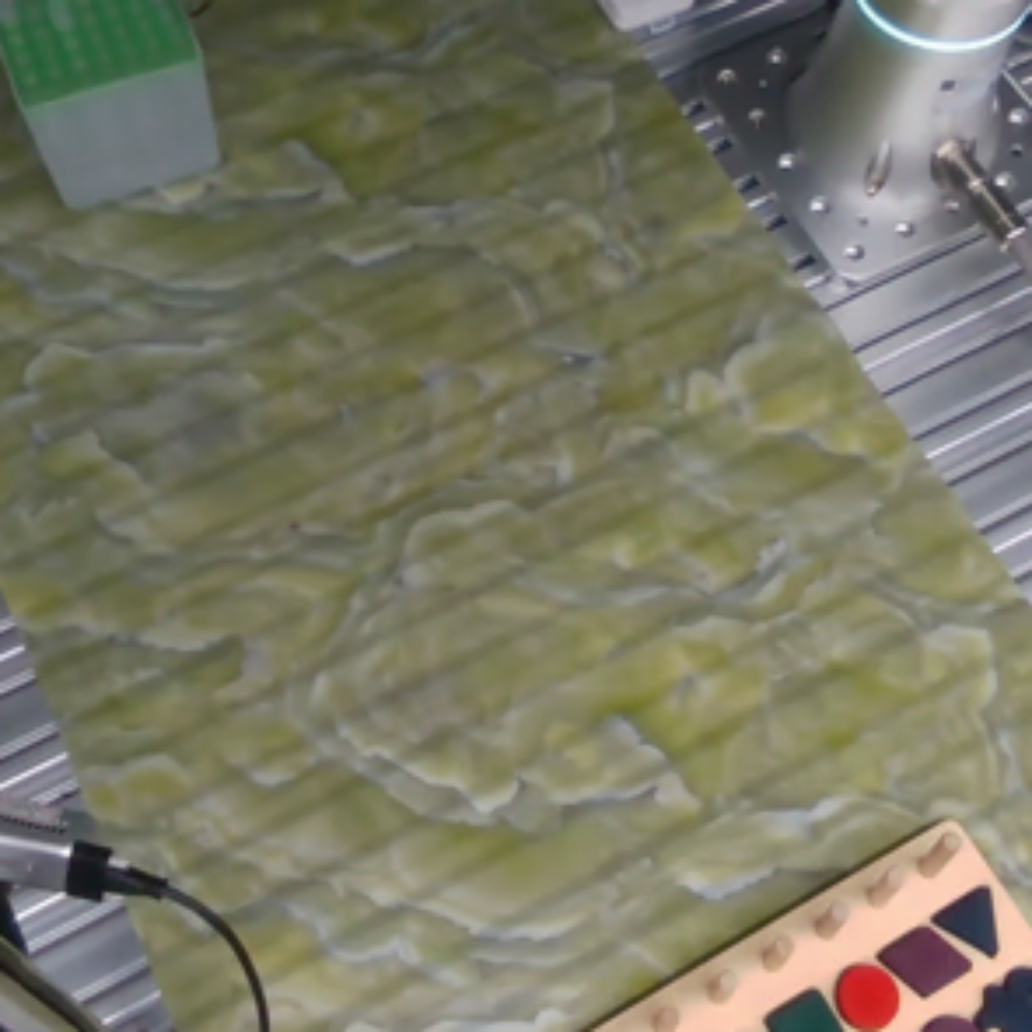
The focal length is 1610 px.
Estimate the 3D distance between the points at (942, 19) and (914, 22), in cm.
1.9
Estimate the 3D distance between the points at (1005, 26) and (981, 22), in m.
0.031
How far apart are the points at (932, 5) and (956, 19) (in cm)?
2.0
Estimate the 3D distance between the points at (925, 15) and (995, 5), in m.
0.044
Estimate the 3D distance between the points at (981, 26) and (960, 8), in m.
0.026
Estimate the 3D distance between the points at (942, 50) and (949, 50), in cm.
0.5
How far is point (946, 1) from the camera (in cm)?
104.1
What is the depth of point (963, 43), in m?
1.074
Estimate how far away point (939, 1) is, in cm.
104.2
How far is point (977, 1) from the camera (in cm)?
103.9
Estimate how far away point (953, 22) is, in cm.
105.6
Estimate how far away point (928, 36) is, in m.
1.071
